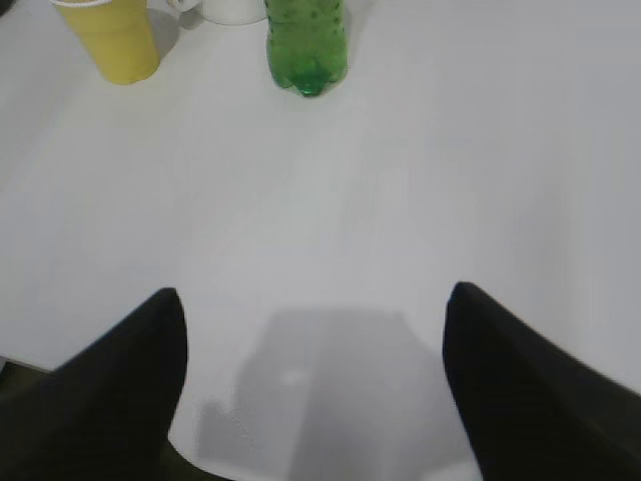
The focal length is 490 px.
> Please tell me the depth of the spot at column 246, row 445 as seen from the camera. (in inches) Return JSON.
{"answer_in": 8.9}
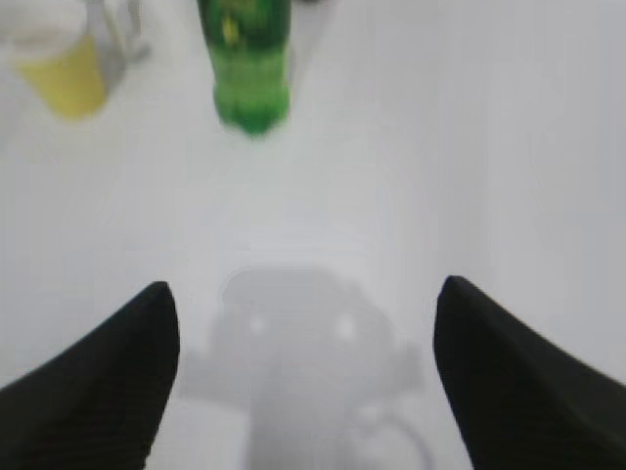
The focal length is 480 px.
> Please tell me the depth of the spot at column 425, row 411 as seen from the camera. (in inches) Return JSON.
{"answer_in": 12.7}
